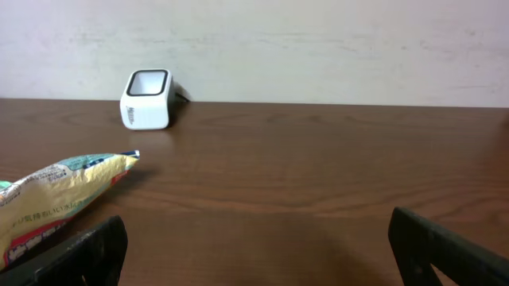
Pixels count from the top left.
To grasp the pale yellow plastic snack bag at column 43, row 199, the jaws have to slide left.
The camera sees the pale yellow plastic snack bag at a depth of 24.8 centimetres.
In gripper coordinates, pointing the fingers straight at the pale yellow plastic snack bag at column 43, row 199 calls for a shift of 20.4 centimetres left and 8.3 centimetres down.
